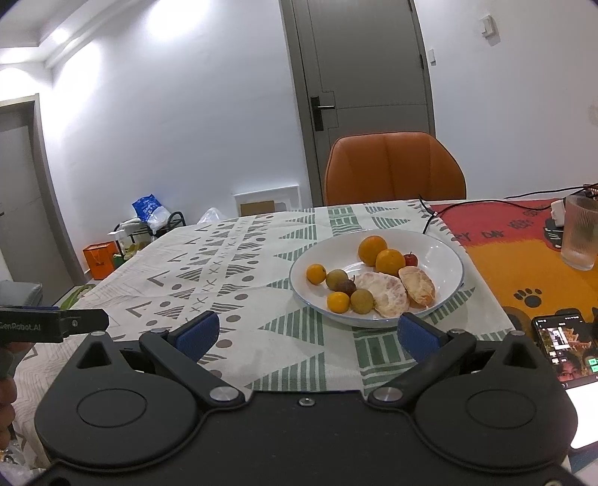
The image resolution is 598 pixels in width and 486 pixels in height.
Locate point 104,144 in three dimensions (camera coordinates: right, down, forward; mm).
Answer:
(-1738, -877, 1803)

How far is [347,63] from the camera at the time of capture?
1.501m

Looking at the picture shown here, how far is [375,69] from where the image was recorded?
1.501 m

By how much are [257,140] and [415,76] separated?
1154mm

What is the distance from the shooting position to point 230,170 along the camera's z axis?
6.113ft

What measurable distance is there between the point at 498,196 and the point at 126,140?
252.5 cm

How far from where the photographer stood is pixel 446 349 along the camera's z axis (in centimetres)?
7.4

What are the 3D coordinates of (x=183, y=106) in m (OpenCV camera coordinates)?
(-0.888, -1.007, 1.681)

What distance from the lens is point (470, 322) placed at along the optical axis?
0.250m

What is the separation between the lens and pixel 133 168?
6.209ft

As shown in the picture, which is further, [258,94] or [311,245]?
[258,94]

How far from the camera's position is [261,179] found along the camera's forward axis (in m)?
1.872

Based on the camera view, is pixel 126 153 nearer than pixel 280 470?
No

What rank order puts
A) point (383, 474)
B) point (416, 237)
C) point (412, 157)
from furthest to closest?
point (412, 157)
point (416, 237)
point (383, 474)

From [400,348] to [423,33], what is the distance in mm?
1954

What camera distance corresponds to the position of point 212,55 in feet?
4.970

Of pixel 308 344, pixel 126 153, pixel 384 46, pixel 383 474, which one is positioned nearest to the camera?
pixel 383 474

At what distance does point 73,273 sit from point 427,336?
10.340 feet

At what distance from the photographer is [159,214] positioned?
1889 mm

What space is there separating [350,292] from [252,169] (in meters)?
1.699

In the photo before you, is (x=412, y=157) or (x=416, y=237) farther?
(x=412, y=157)

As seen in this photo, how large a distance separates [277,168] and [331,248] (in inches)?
61.02

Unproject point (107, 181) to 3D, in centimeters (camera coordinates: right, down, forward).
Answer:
(-175.5, -57.1, 194.1)
